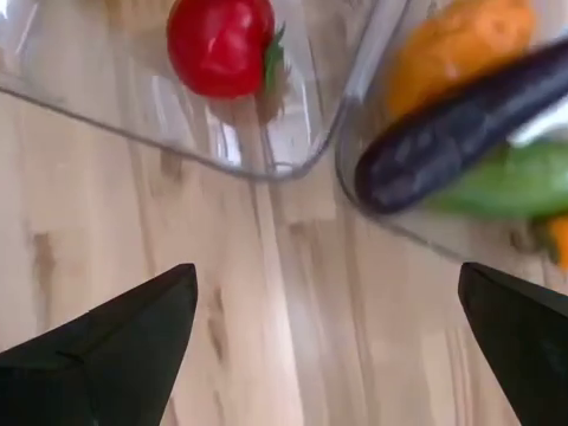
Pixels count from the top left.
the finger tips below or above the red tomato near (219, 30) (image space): below
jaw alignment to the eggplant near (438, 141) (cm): right 5.8 and up 2.4
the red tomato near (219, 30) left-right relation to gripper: left
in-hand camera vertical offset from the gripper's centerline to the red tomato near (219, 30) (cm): up 7.8
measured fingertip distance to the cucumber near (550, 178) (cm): 17.9
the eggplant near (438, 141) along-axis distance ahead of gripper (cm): 9.4
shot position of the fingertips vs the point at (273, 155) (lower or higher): lower
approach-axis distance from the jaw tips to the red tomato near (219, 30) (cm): 14.4
